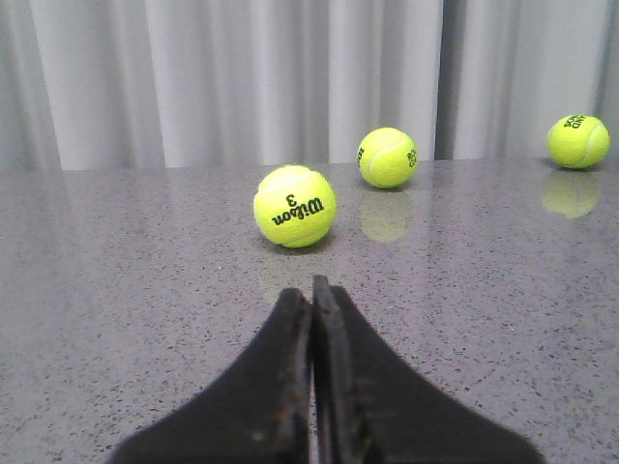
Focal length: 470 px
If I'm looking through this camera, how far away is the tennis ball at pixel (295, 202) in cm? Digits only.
36.5
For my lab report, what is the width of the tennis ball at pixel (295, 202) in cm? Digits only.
6.6
